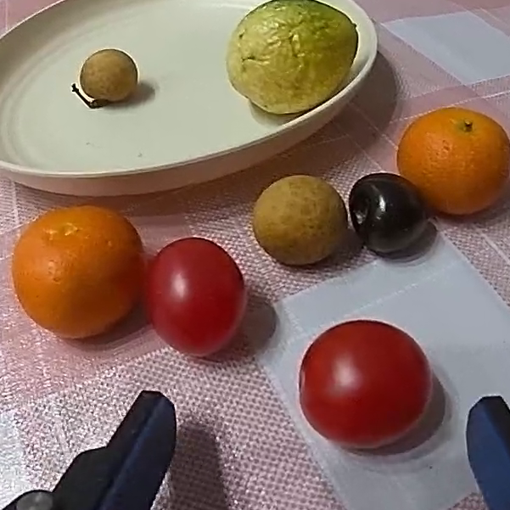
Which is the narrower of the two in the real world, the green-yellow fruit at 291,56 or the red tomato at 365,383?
red tomato
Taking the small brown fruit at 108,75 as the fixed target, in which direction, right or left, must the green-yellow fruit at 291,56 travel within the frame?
left
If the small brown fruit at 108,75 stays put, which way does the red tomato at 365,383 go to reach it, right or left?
left
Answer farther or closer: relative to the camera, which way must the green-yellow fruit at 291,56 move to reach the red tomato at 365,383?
closer
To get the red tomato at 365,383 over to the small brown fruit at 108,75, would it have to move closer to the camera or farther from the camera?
farther
